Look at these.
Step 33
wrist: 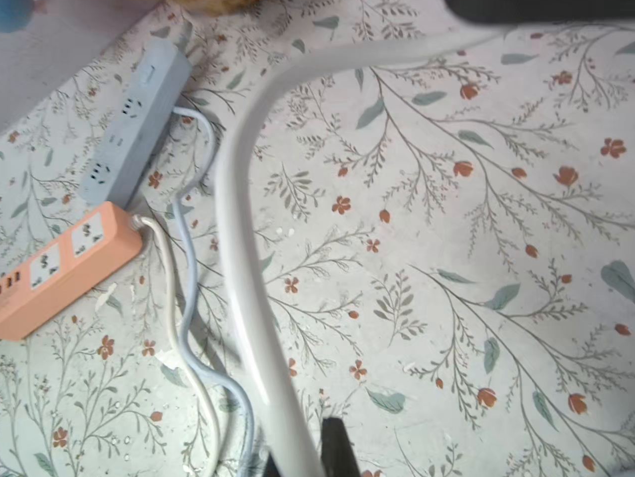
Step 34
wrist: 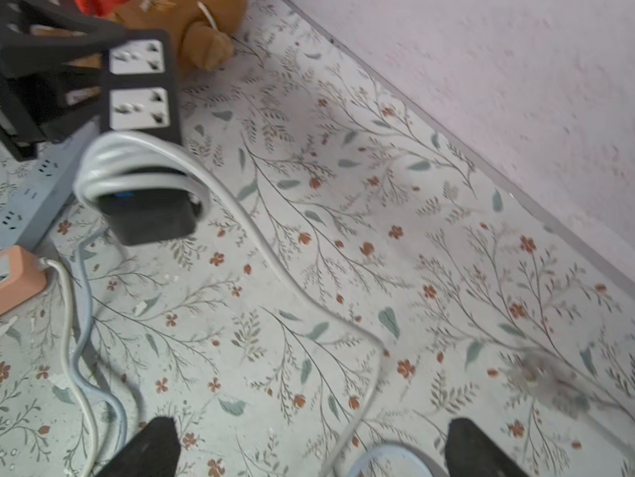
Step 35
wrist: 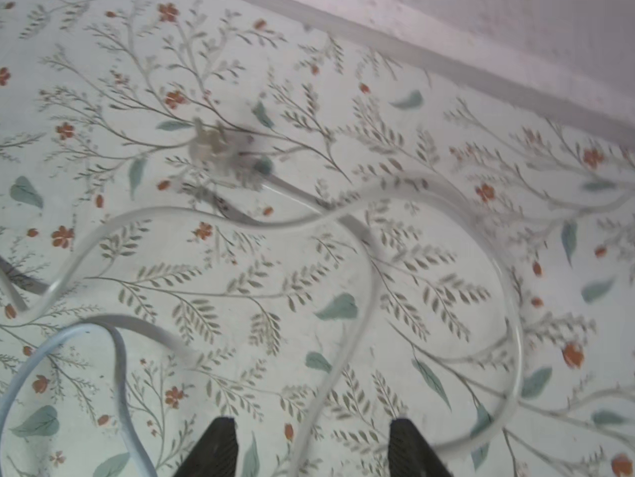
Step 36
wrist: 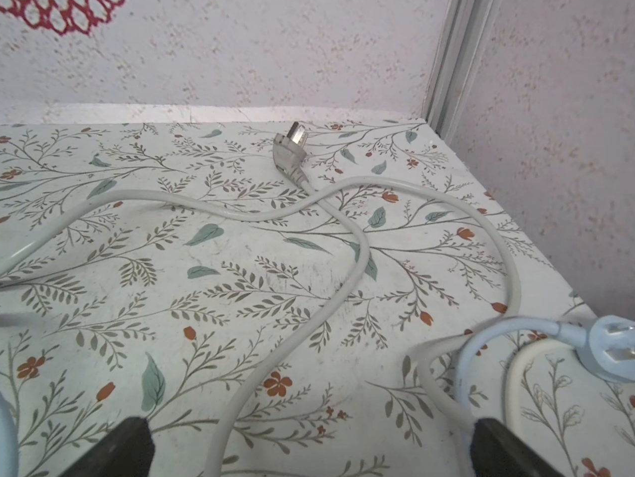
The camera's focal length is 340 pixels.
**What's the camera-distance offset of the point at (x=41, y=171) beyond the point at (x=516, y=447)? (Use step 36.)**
9.5 inches.

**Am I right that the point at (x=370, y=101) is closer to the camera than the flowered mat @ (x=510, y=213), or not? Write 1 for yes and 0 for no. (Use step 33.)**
0

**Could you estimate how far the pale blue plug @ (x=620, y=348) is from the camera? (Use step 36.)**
7.8 inches.

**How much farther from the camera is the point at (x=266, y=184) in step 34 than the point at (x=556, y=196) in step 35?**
6.5 inches.

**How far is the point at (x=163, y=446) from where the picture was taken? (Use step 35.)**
9.1 inches.

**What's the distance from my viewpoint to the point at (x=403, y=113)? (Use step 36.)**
20.0 inches.

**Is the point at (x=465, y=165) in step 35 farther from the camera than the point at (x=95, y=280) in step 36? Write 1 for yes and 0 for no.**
1

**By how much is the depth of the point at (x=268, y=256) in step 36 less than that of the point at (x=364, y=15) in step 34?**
9.4 inches.

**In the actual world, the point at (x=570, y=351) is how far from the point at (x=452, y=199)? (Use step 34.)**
7.5 inches.

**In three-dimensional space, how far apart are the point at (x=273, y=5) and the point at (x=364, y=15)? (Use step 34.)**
7.3 inches.

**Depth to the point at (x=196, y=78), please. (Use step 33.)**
15.8 inches.

